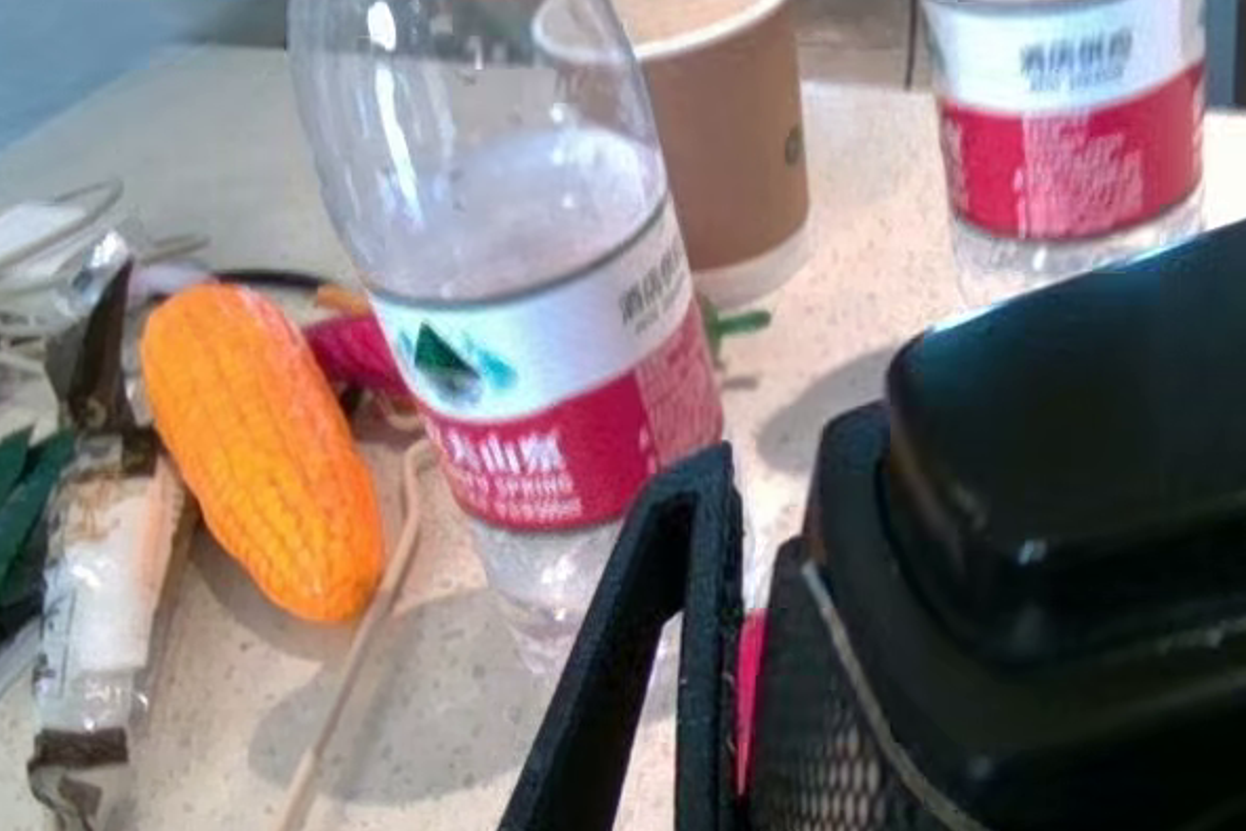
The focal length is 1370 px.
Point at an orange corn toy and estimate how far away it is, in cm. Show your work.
Location: (245, 407)
Edge pixels: (194, 492), (341, 416)
Size in pixels = sqrt((341 - 194)**2 + (492 - 416)**2) = 165 px
True size ~ 4.5 cm
Distance = focal length * true size / size in pixels = 1370 * 4.5 / 165 = 37.4 cm
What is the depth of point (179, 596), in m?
0.393
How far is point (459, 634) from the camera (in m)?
0.359
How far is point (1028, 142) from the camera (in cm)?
31.0
